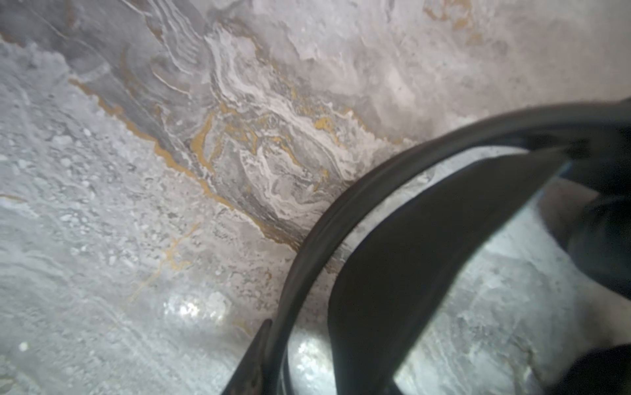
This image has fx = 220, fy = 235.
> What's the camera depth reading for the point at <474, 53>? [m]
Roughly 0.095 m.
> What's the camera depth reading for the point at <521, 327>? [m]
Roughly 0.111 m.
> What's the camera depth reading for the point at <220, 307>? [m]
Roughly 0.095 m.
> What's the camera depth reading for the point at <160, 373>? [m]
Roughly 0.095 m.
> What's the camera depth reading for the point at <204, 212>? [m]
Roughly 0.090 m.
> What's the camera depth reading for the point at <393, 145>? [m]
Roughly 0.095 m.
